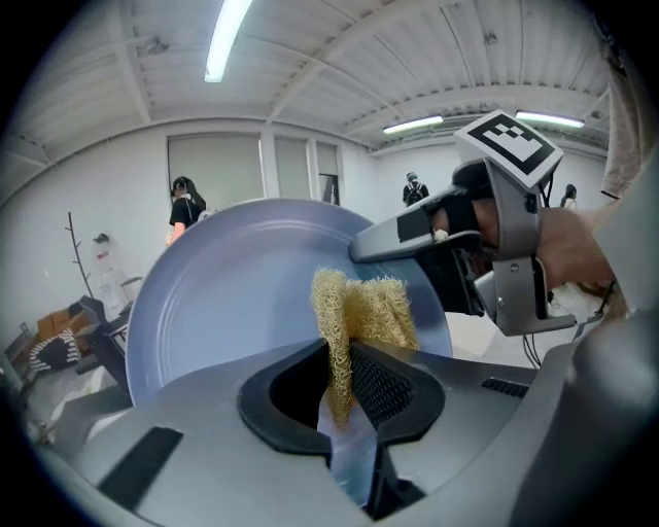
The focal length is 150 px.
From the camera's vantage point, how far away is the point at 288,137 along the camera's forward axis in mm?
2556

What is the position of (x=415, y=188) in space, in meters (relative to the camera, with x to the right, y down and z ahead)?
(1.461, -1.349, 2.516)

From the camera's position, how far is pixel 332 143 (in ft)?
10.277

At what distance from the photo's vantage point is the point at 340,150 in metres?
3.319

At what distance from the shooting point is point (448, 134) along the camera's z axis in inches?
93.54

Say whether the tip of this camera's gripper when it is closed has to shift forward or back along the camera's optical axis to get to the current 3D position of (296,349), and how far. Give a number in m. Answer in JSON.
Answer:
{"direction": "back", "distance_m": 0.033}

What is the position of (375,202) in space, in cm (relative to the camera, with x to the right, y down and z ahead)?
(121.2, -183.5, 448.7)

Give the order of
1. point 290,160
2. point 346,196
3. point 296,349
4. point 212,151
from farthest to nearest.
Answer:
point 346,196, point 290,160, point 212,151, point 296,349

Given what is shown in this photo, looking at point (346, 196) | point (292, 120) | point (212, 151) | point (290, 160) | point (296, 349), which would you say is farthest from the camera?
point (346, 196)

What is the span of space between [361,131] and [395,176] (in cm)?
154.1

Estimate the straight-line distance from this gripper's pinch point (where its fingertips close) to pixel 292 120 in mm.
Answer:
3470

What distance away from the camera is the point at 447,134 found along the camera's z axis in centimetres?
238.6

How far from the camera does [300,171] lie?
9.590 feet

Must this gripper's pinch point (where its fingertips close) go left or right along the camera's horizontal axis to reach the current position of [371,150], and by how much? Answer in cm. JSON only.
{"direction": "right", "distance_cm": 104.2}

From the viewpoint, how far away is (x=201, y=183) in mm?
1841

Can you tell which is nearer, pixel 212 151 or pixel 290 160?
pixel 212 151

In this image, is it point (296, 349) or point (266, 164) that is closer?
point (296, 349)

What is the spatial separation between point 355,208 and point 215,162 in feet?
10.646

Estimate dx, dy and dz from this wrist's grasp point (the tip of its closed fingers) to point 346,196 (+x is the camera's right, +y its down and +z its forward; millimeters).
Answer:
(271, -1717, 3603)

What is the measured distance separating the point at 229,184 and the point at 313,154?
1.797 metres

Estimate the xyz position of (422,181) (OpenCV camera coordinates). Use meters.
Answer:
(2.249, -2.092, 3.461)

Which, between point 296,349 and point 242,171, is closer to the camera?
point 296,349

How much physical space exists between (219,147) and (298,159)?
4.922ft

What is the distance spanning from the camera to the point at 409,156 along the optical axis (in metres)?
3.466

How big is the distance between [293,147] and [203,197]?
196.0 cm

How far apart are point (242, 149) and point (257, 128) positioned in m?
0.489

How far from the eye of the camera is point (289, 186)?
2.852 m
